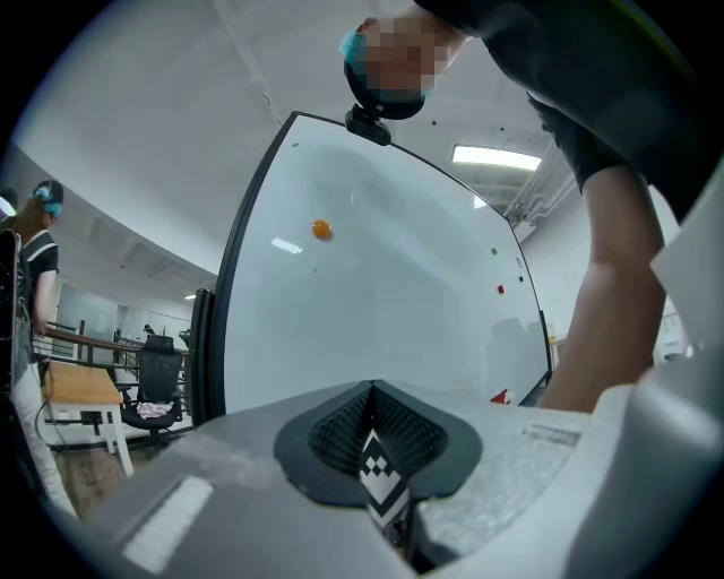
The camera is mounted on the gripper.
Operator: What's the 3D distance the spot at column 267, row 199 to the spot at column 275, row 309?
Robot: ~19.1 centimeters
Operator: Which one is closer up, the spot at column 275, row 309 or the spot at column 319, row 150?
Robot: the spot at column 275, row 309
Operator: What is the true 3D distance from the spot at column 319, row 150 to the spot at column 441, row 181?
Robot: ~45.4 centimeters
